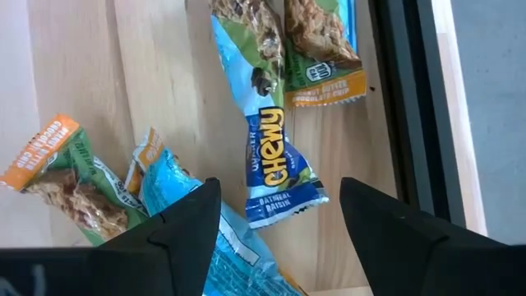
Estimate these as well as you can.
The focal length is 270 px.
(1) How far to the side of the end effector does the wrapper seen at <55, 171> lie? I need it in cm.
Solution: 10.4 cm left
(2) Along the gripper's axis, how far is the wrapper seen at <55, 171> ahead of the jaws? I need it in cm.
Solution: 1.2 cm
(3) What is the separation between the fingertips and the blue Quaker Chewy bar seen at <285, 187>? I need it in cm.
Solution: 0.9 cm
